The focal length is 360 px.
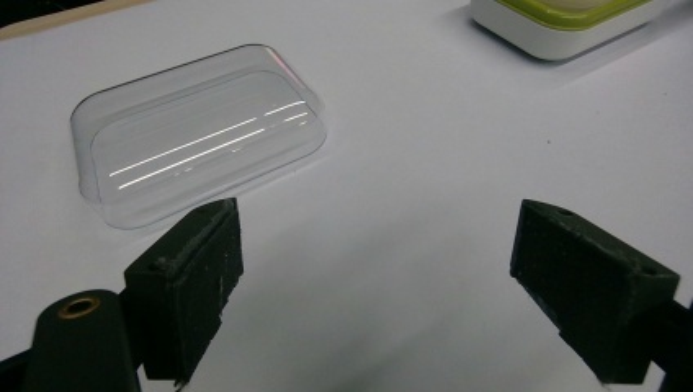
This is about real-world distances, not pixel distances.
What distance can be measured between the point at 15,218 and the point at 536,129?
30.1cm

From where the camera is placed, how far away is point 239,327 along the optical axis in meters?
0.152

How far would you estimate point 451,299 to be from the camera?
0.511ft

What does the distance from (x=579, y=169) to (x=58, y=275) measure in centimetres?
27.6

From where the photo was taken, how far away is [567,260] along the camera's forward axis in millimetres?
78

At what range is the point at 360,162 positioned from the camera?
20.6 centimetres

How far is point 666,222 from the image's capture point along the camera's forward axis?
0.574ft

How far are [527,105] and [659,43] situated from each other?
0.136m

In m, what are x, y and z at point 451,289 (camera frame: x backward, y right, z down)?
(-0.159, 0.047, 0.042)

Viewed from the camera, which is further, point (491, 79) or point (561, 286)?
point (491, 79)

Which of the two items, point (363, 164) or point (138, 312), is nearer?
point (138, 312)

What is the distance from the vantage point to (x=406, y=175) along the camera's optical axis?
0.198 m

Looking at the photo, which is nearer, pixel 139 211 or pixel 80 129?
pixel 139 211

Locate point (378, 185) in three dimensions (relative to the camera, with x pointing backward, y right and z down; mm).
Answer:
(-195, 17, -6)

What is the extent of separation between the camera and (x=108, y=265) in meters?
0.171

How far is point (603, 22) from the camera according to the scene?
0.764 feet

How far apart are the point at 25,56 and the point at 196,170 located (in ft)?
0.717
